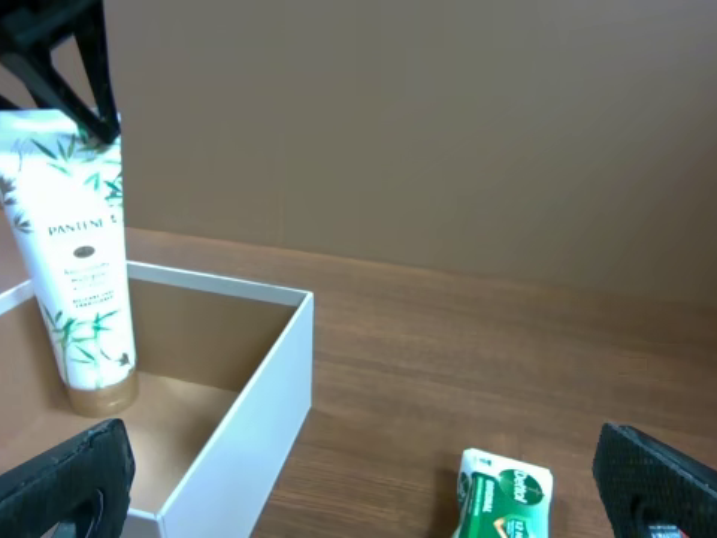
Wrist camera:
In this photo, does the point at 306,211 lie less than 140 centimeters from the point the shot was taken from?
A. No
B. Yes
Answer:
B
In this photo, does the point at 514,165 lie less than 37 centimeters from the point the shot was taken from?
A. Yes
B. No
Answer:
B
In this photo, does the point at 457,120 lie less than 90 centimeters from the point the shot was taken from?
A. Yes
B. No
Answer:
A
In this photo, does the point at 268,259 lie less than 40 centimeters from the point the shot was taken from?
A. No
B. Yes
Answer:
A
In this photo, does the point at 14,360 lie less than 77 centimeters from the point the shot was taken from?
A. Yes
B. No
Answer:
A
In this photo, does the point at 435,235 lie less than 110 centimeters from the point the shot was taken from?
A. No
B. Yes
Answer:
B
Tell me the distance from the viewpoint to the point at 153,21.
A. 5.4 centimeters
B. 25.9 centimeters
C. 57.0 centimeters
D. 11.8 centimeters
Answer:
C
